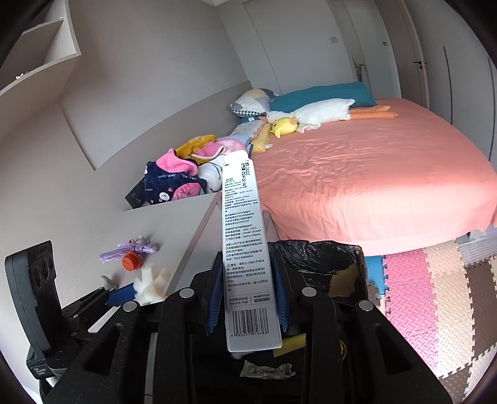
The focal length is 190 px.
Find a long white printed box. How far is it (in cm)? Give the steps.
Pixel: (242, 233)
Edge pixels: (222, 254), (268, 248)
Apparent size = √((268 − 222)² + (254 − 248)²) = 46 px
Physical size ≈ 2.7 cm
Distance = focal length × physical size ÷ apparent size = 190 × 2.7 ÷ 46 = 11.2 cm
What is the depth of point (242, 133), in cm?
145.1
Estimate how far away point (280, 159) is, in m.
1.102
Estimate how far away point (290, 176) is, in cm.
93.4
